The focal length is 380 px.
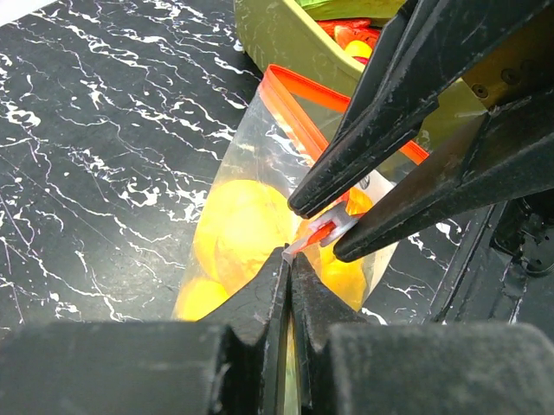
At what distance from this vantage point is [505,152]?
8.7cm

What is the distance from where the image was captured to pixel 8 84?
19.76 inches

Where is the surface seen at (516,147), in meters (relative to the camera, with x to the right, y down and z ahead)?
(0.056, -0.014, 0.085)

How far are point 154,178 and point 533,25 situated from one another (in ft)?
1.325

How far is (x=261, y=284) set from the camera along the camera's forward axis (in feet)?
0.346

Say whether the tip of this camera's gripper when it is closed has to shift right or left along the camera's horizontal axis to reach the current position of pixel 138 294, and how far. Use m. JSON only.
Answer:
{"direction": "left", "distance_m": 0.139}

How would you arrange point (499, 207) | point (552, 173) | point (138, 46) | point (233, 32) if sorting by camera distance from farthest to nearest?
point (233, 32)
point (138, 46)
point (499, 207)
point (552, 173)

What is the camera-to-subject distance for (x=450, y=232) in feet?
1.425

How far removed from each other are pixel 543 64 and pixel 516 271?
1.262 ft

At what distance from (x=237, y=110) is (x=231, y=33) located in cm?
17.7

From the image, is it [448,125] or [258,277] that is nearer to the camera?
[258,277]

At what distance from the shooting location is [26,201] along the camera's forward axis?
41.1 cm

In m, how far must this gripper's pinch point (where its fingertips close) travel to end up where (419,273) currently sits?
0.299

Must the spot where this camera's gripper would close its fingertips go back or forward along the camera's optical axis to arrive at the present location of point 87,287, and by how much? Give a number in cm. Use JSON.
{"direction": "forward", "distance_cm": 21.6}

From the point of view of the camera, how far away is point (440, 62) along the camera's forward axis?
0.081 metres

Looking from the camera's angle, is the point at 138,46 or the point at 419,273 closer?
the point at 419,273

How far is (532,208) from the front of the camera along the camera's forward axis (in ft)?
1.452

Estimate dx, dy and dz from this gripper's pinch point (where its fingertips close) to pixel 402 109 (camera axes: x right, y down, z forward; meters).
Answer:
(0.025, -0.044, -0.059)

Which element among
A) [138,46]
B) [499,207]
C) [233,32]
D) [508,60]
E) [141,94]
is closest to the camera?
[508,60]

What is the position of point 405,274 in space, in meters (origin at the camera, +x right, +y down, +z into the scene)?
(0.140, 0.073, 0.399)

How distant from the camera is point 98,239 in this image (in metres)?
0.393

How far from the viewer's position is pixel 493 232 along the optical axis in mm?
440

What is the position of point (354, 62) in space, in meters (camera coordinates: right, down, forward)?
(0.067, -0.124, 0.318)

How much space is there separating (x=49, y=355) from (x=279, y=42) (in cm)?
44.2

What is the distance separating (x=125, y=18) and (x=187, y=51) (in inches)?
4.94

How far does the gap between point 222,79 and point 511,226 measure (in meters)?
0.430

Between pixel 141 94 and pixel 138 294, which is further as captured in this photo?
pixel 141 94
